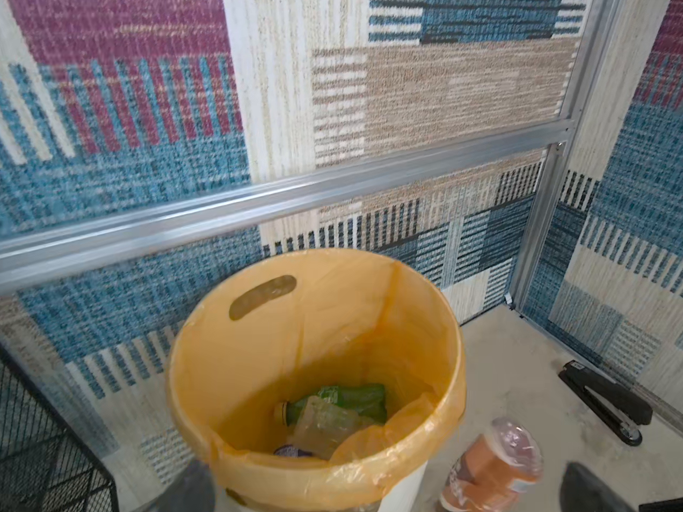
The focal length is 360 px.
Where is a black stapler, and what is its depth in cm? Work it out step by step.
Position in the image: (608, 402)
Edges: (593, 412), (622, 384)
Apparent size = sqrt((622 - 593)^2 + (412 - 384)^2) = 40 px
Physical size: about 6.9 cm
Distance from the camera = focal length * physical size / apparent size = 360 * 6.9 / 40 = 62.1 cm
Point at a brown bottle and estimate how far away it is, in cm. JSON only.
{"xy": [490, 472], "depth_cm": 34.5}
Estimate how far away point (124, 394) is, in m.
0.418
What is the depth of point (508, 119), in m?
0.569
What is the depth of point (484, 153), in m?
0.531
